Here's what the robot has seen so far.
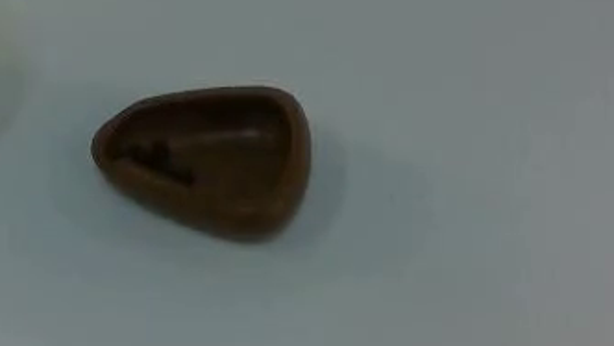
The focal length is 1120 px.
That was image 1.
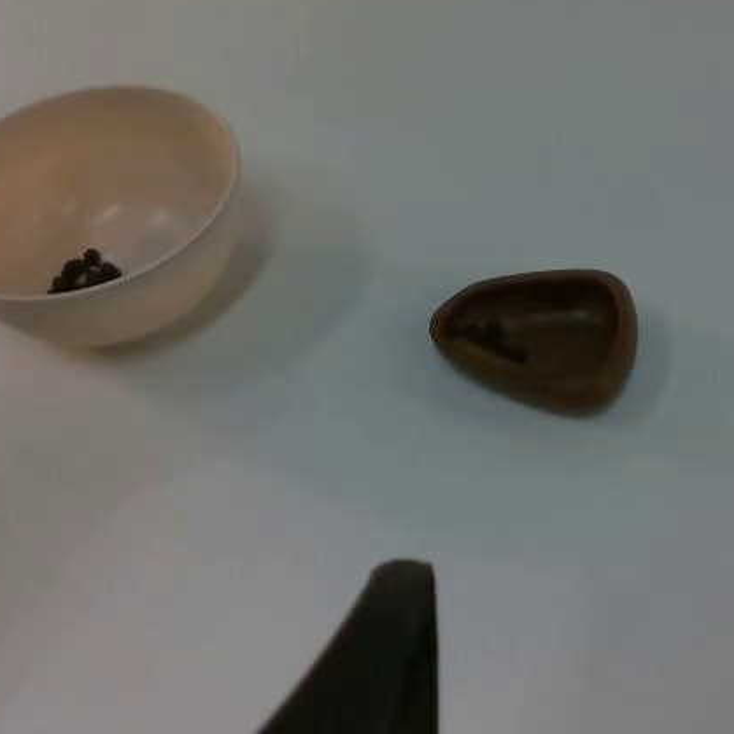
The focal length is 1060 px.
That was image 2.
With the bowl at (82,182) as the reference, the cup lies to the right in the picture.
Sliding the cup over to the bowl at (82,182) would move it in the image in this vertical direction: up.
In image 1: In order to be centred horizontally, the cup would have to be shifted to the right.
